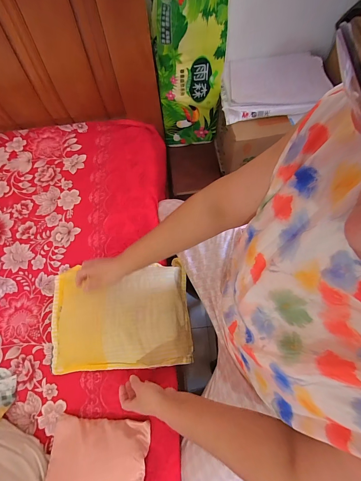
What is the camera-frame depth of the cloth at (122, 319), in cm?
64.6
